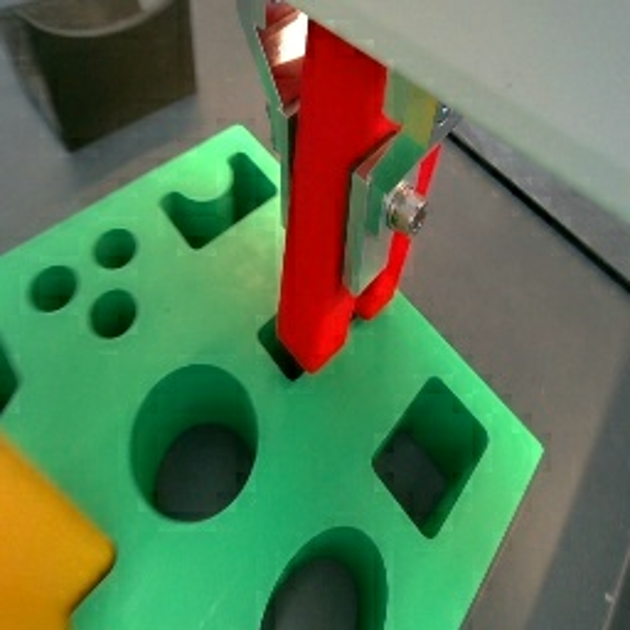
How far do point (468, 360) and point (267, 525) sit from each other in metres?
0.17

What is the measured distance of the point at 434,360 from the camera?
19.6 cm

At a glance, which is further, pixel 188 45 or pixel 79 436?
pixel 188 45

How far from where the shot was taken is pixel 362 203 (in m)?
0.12

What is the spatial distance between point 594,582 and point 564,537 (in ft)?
0.06

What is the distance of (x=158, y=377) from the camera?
6.75 inches

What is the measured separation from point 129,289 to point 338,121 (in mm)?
131

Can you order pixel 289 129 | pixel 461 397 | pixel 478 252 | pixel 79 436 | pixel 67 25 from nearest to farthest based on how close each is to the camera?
pixel 289 129 < pixel 79 436 < pixel 461 397 < pixel 478 252 < pixel 67 25

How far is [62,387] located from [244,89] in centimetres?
27.7

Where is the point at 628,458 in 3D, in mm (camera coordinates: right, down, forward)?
(203, 67, 242)

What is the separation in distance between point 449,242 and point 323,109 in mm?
228

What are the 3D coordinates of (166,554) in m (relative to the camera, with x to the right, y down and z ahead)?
(-0.052, 0.066, 0.141)

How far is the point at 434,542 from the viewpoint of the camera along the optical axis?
0.512ft

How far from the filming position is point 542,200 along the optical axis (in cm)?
33.3

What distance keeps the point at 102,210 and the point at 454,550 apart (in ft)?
0.70

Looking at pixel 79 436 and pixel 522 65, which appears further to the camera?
pixel 79 436

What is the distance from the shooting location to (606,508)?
0.23 metres

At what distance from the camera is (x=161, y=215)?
21.4 centimetres

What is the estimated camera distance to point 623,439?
0.814ft

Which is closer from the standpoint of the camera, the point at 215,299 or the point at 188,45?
the point at 215,299

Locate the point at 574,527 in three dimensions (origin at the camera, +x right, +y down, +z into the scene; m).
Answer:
(0.152, 0.090, 0.218)

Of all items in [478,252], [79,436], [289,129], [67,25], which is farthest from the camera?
[67,25]

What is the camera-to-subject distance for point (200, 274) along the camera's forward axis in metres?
0.20
